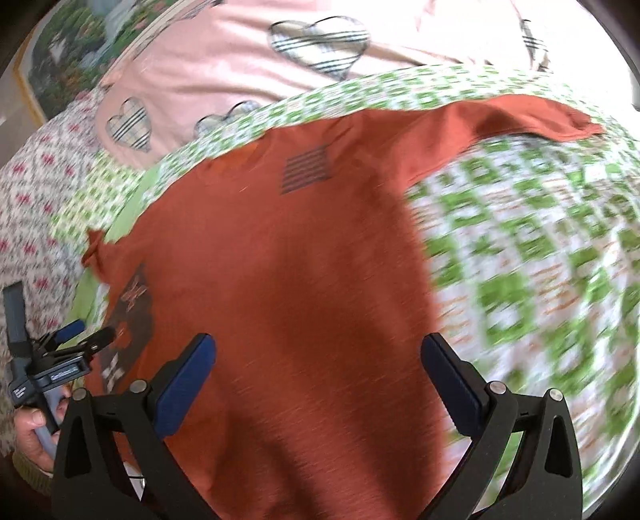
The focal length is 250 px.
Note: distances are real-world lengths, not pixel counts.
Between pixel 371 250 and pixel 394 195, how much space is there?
2.29 inches

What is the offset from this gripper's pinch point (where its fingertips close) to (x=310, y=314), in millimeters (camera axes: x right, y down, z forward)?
(-6, 0, 48)

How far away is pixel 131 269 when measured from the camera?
0.331m

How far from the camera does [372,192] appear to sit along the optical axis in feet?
0.713

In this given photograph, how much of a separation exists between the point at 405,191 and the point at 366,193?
0.122 feet

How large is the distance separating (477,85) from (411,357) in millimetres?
459

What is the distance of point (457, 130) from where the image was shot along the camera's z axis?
205 millimetres

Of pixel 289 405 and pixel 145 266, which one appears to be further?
pixel 145 266

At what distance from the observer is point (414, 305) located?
0.139 meters

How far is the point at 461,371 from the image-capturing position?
7.4 centimetres

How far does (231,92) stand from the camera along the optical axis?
17.65 inches

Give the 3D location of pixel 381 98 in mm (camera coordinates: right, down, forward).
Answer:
(105, -272, 329)

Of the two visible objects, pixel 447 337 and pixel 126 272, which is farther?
pixel 126 272

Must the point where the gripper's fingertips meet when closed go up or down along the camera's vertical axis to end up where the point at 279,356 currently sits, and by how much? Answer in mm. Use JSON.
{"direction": "down", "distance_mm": 29}

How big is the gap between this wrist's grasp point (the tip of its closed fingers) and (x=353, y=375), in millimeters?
35

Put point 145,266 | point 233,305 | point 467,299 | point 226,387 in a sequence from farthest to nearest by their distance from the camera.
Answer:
point 145,266 → point 233,305 → point 226,387 → point 467,299

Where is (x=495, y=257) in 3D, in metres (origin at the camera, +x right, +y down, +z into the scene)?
(0.123, -0.005, 0.139)

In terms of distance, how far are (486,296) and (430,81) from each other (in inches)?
16.29

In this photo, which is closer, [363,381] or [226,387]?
[363,381]

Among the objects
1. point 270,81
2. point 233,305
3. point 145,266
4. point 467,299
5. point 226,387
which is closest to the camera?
point 467,299

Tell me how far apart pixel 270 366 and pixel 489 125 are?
32.5 cm

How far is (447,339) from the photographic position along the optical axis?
0.406 feet

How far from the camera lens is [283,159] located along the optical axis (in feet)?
1.146

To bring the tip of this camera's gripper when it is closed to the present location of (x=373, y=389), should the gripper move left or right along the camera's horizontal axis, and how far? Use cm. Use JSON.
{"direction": "right", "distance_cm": 3.0}

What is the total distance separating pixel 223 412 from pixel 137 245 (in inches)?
14.26

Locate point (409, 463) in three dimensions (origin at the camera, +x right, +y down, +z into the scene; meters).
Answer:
(0.046, 0.099, 0.086)

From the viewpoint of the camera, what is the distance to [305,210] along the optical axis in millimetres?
264
